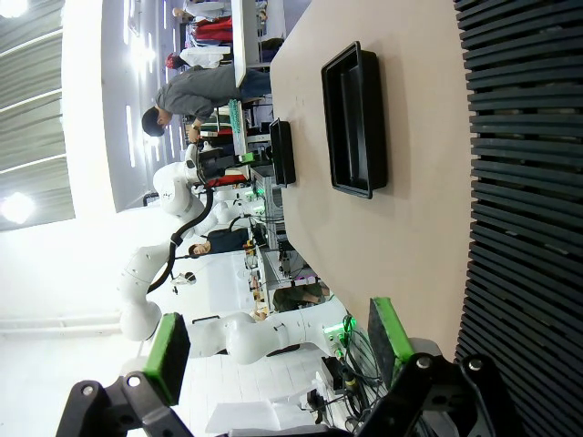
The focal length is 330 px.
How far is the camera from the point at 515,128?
0.553 ft

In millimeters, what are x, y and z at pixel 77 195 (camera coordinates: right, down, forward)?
(-2973, -431, 3832)

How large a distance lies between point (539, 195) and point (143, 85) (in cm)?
685.7

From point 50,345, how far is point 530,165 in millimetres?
5483

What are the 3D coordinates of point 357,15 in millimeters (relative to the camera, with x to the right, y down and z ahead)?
(85, -283, 374)

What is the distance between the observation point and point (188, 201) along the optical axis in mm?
942

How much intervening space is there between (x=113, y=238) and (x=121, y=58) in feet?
9.601

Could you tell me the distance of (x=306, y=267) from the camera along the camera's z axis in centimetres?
359.7

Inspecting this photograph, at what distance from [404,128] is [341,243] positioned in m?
0.299

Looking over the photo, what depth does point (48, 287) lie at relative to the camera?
3.894m

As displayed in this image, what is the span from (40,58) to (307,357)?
5.499 m

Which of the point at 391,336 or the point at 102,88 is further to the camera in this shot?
the point at 102,88

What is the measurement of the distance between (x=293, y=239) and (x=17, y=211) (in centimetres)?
324.8

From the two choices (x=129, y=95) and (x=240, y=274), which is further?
(x=129, y=95)

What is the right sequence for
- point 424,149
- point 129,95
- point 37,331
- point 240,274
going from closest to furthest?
point 424,149
point 240,274
point 37,331
point 129,95

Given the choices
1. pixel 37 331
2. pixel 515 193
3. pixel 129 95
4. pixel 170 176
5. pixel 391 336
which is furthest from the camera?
pixel 129 95

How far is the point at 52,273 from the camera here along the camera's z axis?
12.735 feet

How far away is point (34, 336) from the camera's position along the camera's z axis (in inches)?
148.94

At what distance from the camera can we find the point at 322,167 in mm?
641

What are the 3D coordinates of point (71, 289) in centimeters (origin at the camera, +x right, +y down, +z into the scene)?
(-327.4, 93.0, 400.4)

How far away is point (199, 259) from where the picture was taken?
305.7cm

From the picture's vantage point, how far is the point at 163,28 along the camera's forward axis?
6.650m
